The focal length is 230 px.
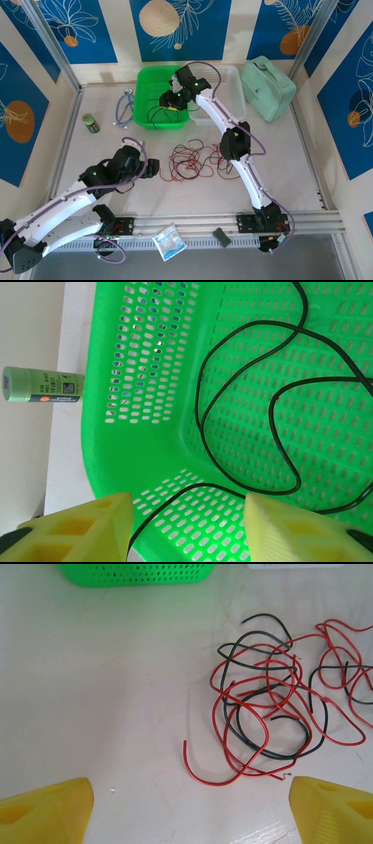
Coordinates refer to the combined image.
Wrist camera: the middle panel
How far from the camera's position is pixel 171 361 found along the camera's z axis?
22.0 centimetres

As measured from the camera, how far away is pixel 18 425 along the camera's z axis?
1.679ft

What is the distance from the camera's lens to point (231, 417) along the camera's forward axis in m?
0.211

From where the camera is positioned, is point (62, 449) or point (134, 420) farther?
point (62, 449)

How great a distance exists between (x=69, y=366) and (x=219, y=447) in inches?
13.70

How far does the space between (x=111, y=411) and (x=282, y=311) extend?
6.40 inches

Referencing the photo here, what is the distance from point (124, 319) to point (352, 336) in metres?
0.164

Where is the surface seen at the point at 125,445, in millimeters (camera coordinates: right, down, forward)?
(-57, 22, 215)

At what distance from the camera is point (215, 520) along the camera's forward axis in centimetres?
17.7

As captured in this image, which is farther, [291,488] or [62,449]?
[62,449]

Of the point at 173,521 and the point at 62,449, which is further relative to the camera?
the point at 62,449

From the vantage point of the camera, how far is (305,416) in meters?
0.171

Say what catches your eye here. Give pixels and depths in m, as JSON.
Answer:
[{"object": "green basket", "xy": [145, 427], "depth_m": 0.229}]

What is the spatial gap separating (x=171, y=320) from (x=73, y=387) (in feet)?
0.783

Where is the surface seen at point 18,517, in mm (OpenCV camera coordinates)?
(-431, 245, 587)

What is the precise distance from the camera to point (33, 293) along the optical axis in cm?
45.2

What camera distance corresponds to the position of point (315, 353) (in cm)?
16.4

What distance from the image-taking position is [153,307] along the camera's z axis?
0.631 feet
